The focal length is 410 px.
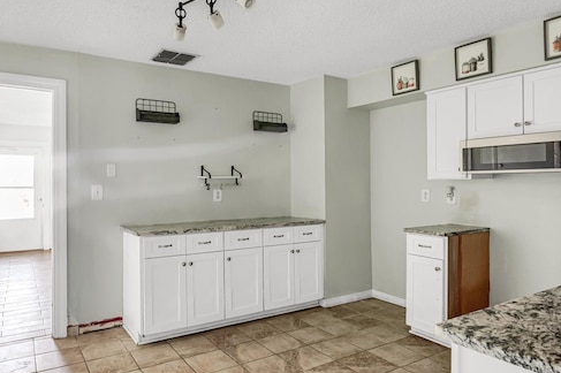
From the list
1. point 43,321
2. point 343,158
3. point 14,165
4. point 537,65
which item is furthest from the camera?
point 14,165

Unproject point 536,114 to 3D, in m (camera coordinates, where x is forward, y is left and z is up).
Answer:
(2.91, -1.72, 0.49)

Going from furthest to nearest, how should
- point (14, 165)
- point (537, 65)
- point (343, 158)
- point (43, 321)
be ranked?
point (14, 165) → point (343, 158) → point (43, 321) → point (537, 65)

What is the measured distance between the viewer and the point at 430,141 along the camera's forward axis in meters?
3.54

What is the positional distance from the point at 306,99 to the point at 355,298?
213 cm

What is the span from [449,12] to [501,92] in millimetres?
769

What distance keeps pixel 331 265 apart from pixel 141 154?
6.94 ft

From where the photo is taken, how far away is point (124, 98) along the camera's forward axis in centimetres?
345

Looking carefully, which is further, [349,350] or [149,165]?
[149,165]

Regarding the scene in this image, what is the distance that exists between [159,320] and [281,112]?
2.46 m

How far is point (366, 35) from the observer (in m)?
3.07

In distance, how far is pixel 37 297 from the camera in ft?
13.8

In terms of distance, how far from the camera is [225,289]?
11.2ft

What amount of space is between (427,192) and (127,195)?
274cm

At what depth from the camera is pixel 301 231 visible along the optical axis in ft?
12.7

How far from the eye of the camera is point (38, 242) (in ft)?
24.0

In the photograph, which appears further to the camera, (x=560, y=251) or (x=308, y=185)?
(x=308, y=185)

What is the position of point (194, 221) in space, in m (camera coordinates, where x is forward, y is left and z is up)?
(3.80, 0.82, -0.33)

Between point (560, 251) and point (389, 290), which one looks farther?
point (389, 290)

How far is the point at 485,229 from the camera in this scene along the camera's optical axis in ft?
11.1

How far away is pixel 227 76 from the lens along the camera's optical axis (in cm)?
404

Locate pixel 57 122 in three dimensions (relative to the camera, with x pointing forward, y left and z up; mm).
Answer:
(3125, 1778, 509)

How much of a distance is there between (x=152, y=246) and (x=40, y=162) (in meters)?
5.65
